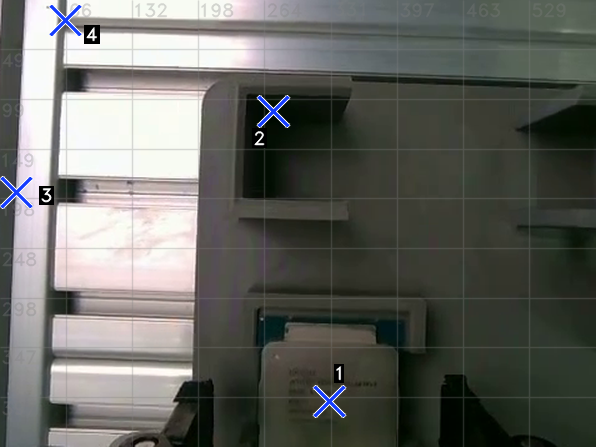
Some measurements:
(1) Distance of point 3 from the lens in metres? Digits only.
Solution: 0.177
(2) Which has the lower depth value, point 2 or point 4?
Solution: point 2
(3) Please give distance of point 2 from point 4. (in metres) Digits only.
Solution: 0.091
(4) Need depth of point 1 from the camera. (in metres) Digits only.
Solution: 0.157
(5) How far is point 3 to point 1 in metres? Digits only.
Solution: 0.131
